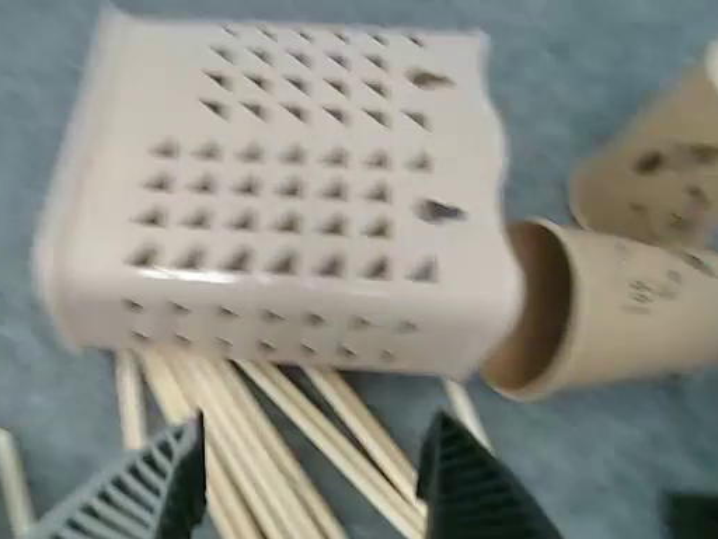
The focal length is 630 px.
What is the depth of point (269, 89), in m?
0.26
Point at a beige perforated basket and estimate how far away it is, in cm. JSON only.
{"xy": [239, 209], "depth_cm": 22.9}
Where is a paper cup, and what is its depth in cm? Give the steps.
Position in the image: (616, 309)
Edges: (600, 382), (626, 240)
Size in the image = sqrt((626 - 600)**2 + (382 - 240)**2) = 144 px
Actual size ~ 5.6 cm
Distance from the camera = focal length * actual size / size in the image = 630 * 5.6 / 144 = 24.5 cm
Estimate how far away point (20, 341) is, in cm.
28.7
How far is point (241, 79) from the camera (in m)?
0.26
